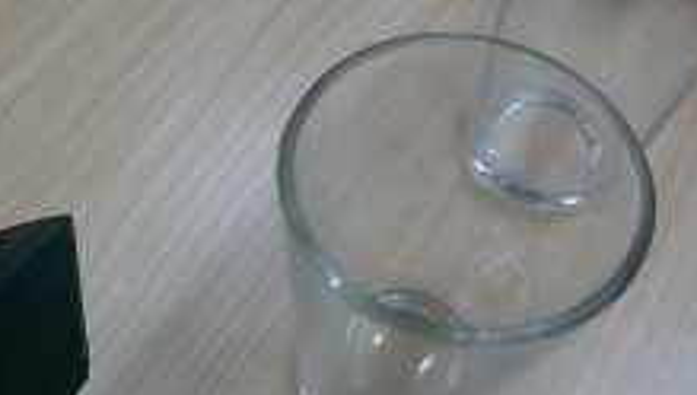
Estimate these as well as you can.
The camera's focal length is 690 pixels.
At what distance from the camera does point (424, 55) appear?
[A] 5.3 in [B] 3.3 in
A

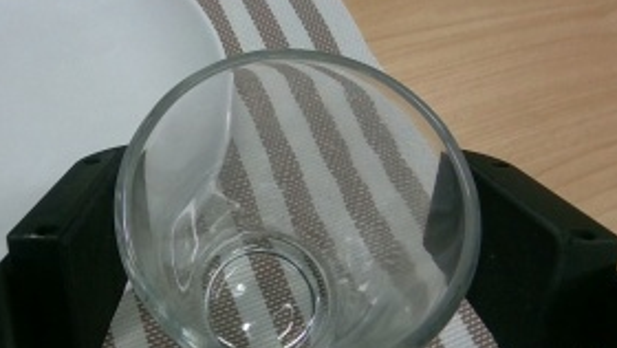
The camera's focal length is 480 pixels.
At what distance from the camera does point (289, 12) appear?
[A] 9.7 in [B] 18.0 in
A

